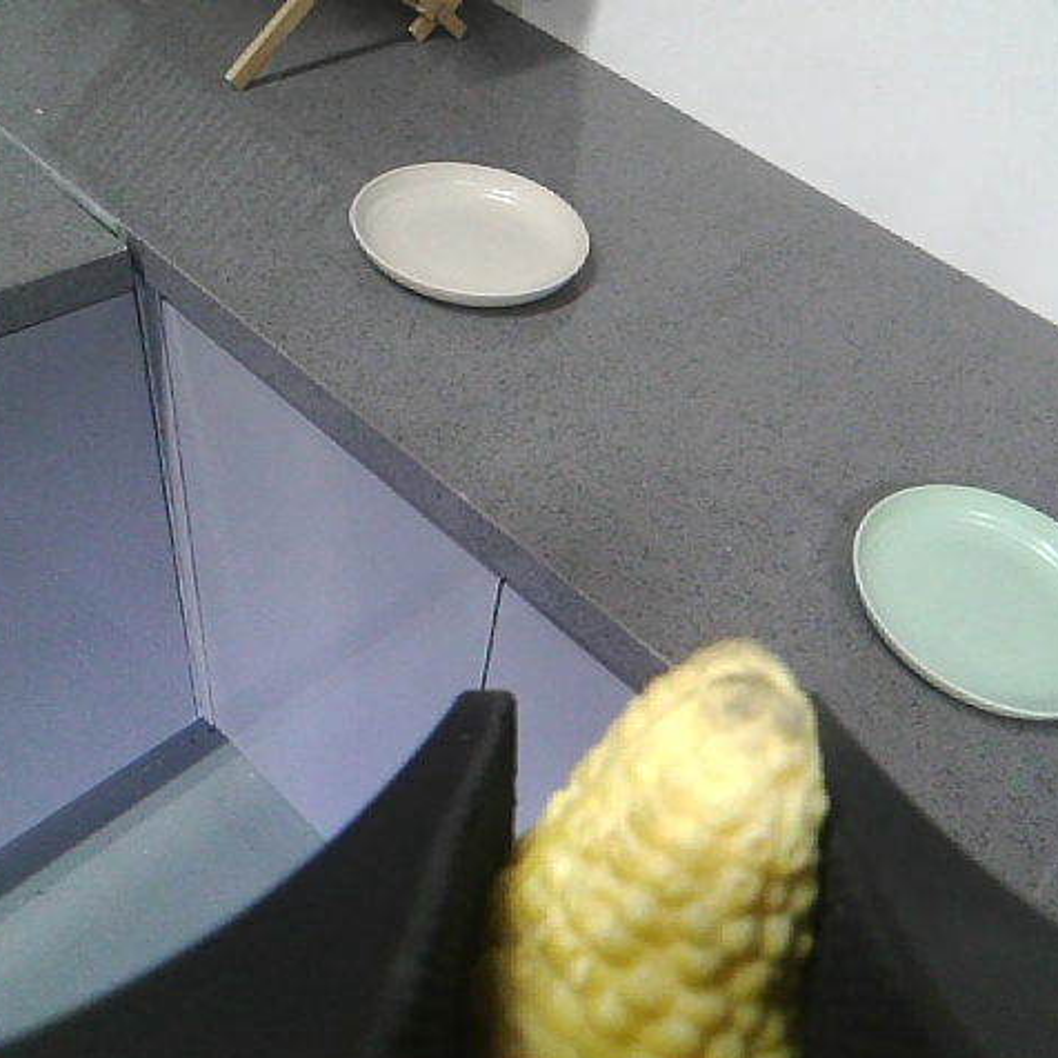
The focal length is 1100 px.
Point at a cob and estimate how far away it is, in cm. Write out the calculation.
Location: (652, 912)
Opposite edges: (517, 843), (813, 875)
Span in the image = √((813 - 517)² + (875 - 843)²) = 298 px
Actual span ≈ 2.3 cm
Distance = focal length · actual span / span in the image = 1100 · 2.3 / 298 = 8.5 cm
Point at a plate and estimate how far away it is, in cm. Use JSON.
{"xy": [992, 601], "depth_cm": 75.9}
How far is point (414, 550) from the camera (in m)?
0.816
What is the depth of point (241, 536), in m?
1.028
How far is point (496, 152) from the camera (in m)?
1.054
